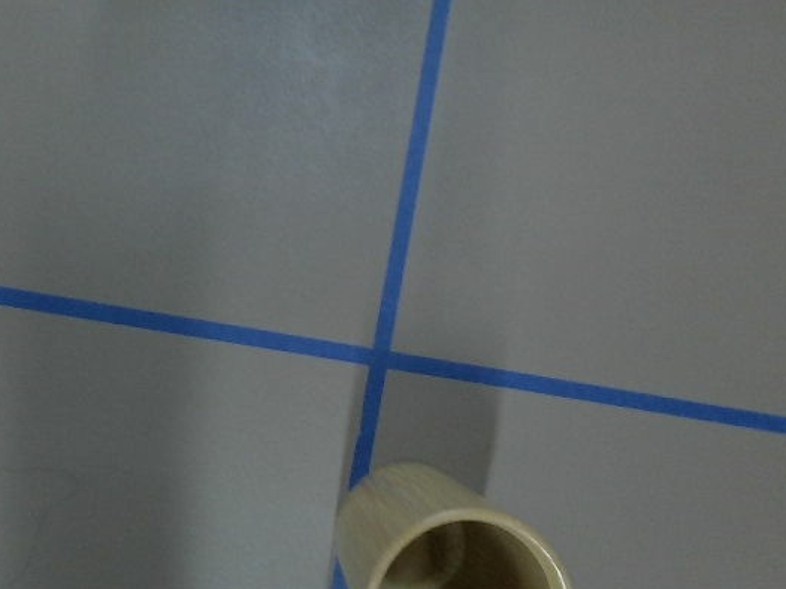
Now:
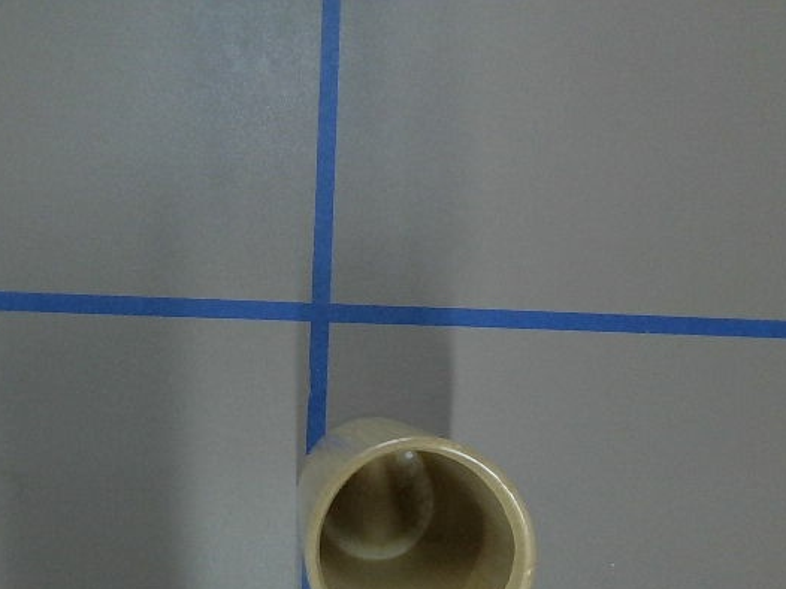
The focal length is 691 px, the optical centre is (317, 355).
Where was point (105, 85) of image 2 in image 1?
[207, 116]
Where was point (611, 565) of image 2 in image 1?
out of view
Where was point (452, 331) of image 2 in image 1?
[501, 391]
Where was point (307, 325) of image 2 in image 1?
[365, 368]
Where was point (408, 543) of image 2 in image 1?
[433, 586]
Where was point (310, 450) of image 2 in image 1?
[353, 487]
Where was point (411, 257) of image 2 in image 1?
[472, 318]
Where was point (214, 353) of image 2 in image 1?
[275, 383]
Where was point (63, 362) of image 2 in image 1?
[133, 373]
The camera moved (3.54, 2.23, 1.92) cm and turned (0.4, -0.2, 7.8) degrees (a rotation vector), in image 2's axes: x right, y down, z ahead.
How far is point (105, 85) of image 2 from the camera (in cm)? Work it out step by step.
Match in image 1: (207, 116)
Lens distortion: small
Corrected for the turn = (207, 116) rotated by (-0.4, 0.2, -7.8) degrees = (179, 138)
Parallax in x = 179 - 105 = 74 px
Pixels from centre = 179 - 317 = -138 px
Depth = (focal length * move right - pixels from centre * move ahead) / parallax = (691 * 3.54 - (-138) * 1.92) / 74 = (2446.14 - (-264.96)) / 74 = 2711.1 / 74 = 36.6 cm
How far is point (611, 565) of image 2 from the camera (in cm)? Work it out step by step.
Match in image 1: out of view, so can't triangulate
Depth by eye ~ 37.9 cm
